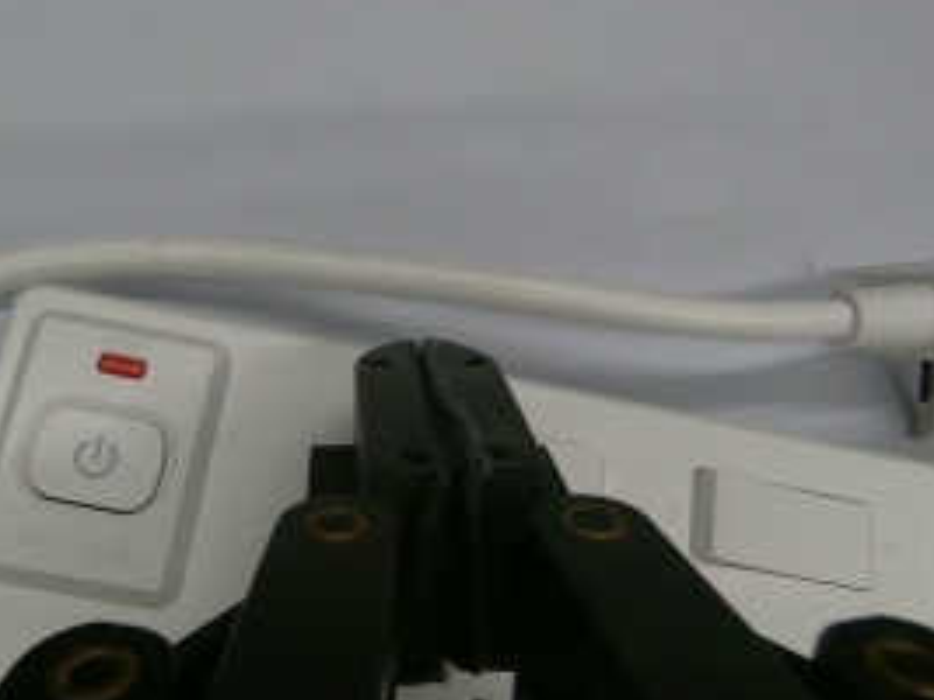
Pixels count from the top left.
To keep a napkin apart from the white power strip, which side of the photo, right or left, should it be placed on?

Left.

Which vertical edge of the picture, left or right, is nearest to the white power strip?

Right.

